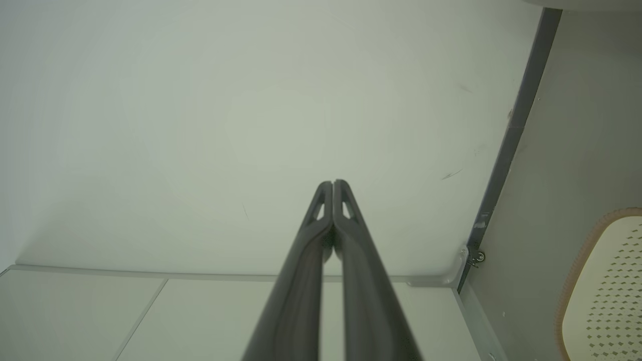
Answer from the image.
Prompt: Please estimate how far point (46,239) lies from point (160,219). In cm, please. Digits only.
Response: 60.3

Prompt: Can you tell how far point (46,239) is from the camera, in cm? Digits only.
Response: 103.1

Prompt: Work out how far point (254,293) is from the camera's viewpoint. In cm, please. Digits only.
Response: 103.2

